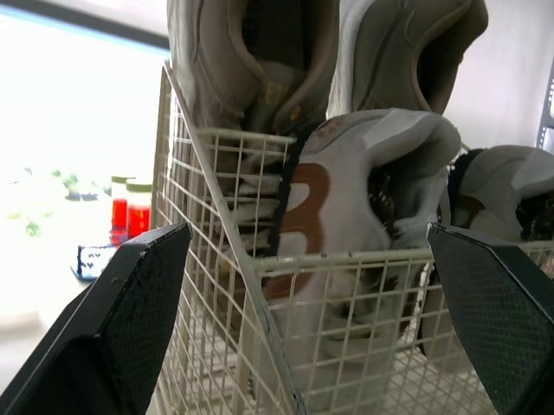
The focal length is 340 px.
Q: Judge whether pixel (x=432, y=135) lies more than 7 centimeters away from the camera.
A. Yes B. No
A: A
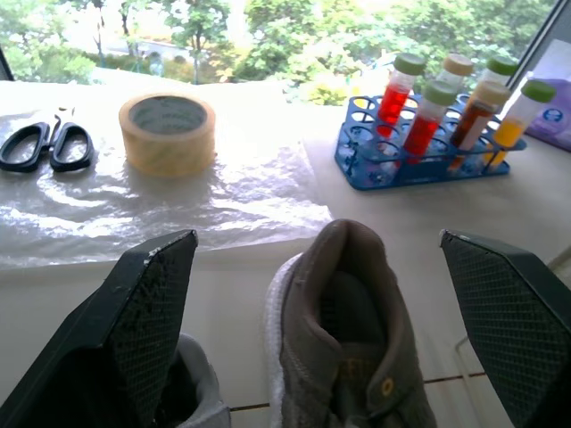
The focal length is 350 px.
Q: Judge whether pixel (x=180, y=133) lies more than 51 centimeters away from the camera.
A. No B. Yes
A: A
